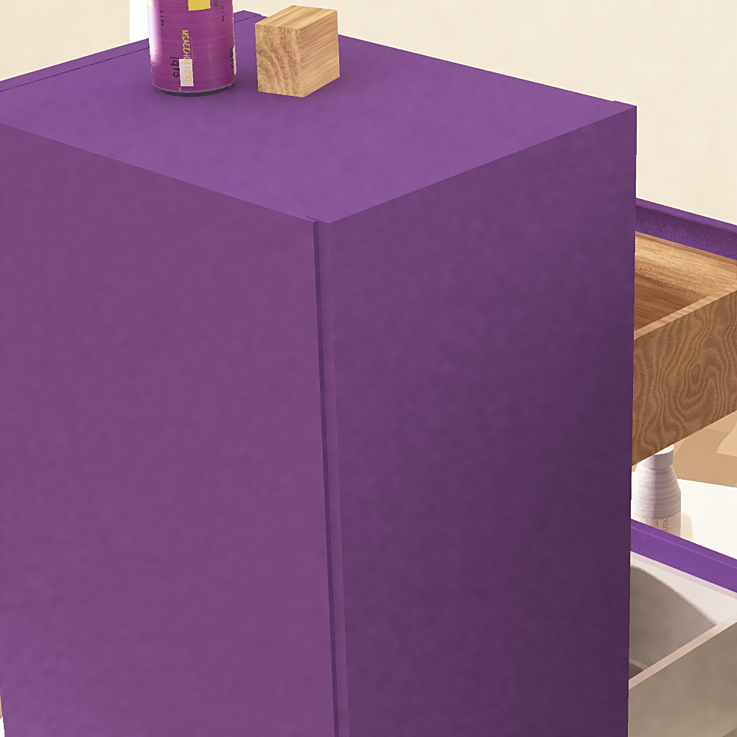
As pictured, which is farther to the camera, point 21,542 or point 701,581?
point 701,581

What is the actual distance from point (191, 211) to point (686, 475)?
233.0cm

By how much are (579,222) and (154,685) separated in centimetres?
40.1

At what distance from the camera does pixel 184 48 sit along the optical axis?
1.50 metres

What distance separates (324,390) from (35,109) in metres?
0.29

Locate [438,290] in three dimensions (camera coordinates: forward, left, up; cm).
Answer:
(137.8, -4.0, 4.4)

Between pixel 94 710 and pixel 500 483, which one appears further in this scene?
pixel 94 710

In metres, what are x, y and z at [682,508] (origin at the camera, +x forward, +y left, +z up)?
(2.168, -0.280, -0.125)

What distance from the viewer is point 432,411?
140.3 cm

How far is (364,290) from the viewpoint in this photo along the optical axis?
1.33 meters

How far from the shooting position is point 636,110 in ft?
4.82

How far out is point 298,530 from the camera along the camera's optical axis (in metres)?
1.39

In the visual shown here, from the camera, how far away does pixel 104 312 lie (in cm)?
146.1

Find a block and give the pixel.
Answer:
(297, 50)

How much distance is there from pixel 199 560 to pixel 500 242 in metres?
0.27

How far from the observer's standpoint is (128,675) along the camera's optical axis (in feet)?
5.14

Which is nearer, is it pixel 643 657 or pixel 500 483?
pixel 500 483

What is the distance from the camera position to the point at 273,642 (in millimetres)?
1445
